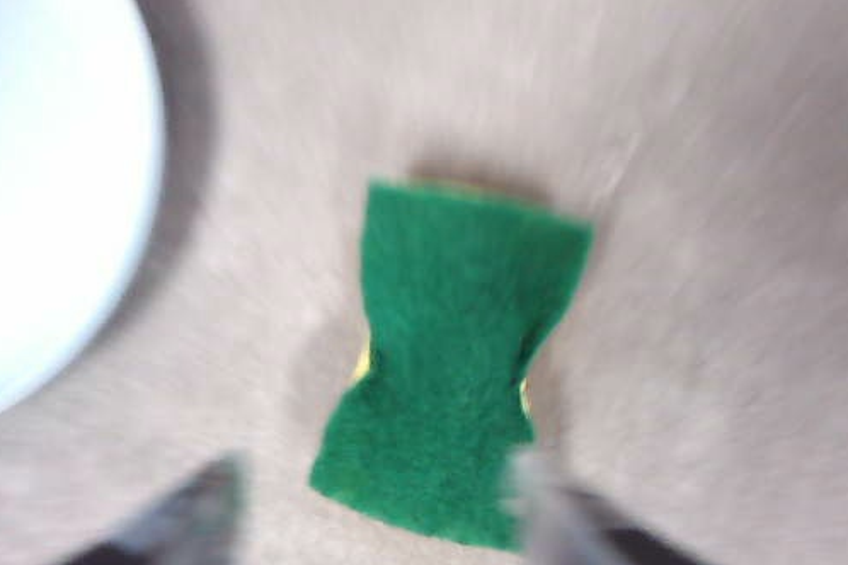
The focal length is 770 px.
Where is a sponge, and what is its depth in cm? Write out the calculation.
Location: (469, 273)
Endpoints: (404, 526), (484, 195)
Apparent size = sqrt((484 - 404)^2 + (526 - 195)^2) = 341 px
Real size ≈ 9.9 cm
Distance = focal length * real size / apparent size = 770 * 9.9 / 341 = 22.4 cm
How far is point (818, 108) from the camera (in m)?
0.244
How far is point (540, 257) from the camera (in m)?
0.218
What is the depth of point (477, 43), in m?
0.255
